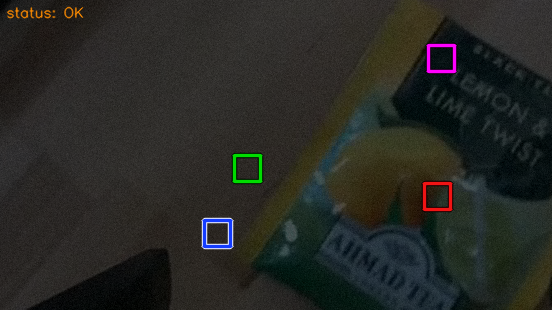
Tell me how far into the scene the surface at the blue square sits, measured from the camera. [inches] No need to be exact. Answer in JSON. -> {"estimate_in": 5}
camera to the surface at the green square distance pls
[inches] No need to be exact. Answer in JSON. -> {"estimate_in": 5}
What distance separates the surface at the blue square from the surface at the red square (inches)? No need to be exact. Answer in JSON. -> {"estimate_in": 2}
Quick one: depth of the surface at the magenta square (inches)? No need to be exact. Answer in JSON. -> {"estimate_in": 5}
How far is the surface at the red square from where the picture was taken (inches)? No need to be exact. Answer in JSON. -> {"estimate_in": 5}
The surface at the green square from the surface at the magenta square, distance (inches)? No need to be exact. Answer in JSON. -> {"estimate_in": 2}
